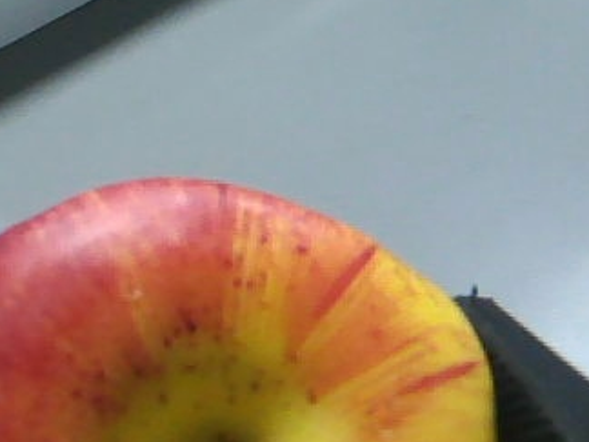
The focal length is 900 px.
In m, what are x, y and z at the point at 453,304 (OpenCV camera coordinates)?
(0.018, 0.009, 0.106)

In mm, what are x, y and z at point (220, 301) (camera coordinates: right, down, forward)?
(-8, 8, 93)

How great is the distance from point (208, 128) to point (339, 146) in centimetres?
25.2

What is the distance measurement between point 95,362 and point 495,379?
0.137 ft

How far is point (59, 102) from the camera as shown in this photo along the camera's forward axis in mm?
1753

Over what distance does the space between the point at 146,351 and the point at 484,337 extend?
0.124 ft

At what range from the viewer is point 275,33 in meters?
1.87

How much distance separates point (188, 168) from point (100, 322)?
1.53 meters

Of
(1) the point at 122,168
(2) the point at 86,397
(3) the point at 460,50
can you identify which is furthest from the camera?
(3) the point at 460,50

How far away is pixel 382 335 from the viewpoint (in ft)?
0.32

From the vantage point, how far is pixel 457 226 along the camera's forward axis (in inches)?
58.98

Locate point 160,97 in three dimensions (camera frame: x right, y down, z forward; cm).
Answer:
(-26.4, -24.4, 174.9)

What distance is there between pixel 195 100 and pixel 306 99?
0.712ft

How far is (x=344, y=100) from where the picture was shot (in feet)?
5.62

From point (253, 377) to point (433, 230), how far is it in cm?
141.9

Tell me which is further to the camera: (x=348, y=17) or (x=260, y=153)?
(x=348, y=17)

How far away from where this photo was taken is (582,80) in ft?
5.64

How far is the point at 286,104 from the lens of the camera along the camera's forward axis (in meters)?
1.71

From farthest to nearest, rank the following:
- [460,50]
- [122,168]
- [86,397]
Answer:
[460,50], [122,168], [86,397]

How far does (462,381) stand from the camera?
9.6 cm

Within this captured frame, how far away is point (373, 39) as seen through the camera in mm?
1833

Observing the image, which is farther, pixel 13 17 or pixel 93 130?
pixel 13 17
